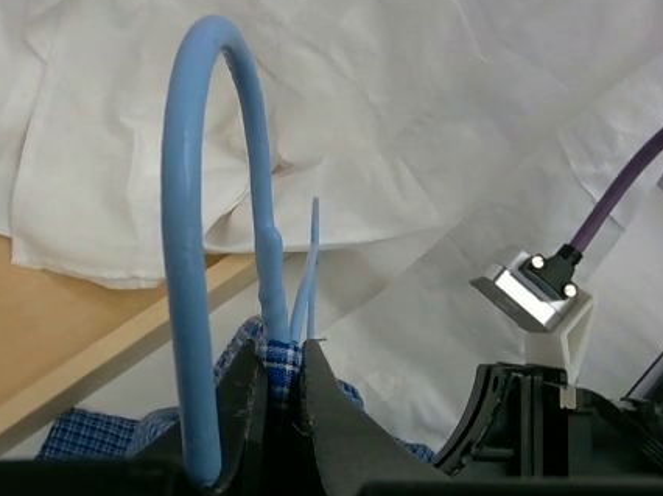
From where this photo was taken, how far away is the spot at pixel (509, 202)? [centimetres]
41.8 centimetres
Guess how far the spot at pixel (50, 436) is from the lens. [centimetres]
40.8 centimetres
How far from the camera would you say the spot at pixel (610, 269) is? [centimetres]
65.1 centimetres
